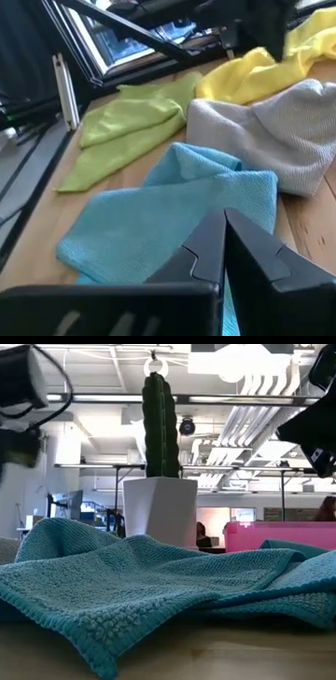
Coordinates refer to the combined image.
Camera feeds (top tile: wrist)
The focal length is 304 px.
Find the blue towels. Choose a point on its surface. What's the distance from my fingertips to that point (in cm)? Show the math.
Where the fingertips would meet: pixel (225, 220), depth ≈ 10.9 cm
Blue towels: pixel (173, 195), depth ≈ 30.4 cm
Ahead = object depth - fingertip depth = 30.4 - 10.9 = 19.5 cm
Right of the fingertips ≈ -3.3 cm
Down from the fingertips ≈ 0.8 cm
Straight-line distance = √(ahead² + right² + down²) = √(19.5² + (-3.3)² + 0.8²) = 19.8 cm
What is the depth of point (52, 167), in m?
0.485
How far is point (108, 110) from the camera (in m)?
0.544
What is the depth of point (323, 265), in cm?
22.8
